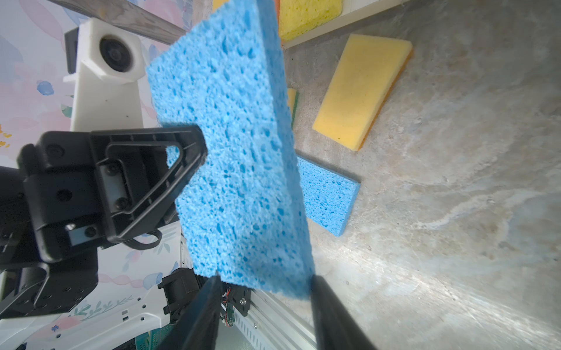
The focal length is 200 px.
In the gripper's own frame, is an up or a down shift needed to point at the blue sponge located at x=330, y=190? Move down.
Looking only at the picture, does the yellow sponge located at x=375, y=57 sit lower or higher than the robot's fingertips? The yellow sponge located at x=375, y=57 is higher in the picture.
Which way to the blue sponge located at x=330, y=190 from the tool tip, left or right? Going by the photo, right.
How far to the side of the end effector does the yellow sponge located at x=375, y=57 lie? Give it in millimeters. I'd say 128 millimeters to the right.
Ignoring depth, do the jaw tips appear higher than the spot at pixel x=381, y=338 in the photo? Yes.
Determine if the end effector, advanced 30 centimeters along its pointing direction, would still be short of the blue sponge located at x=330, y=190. No.
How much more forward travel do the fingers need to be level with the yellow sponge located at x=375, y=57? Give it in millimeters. That'd be 193 millimeters.
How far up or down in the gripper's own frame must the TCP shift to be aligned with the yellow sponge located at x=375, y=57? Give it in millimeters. You'd move 99 millimeters up.
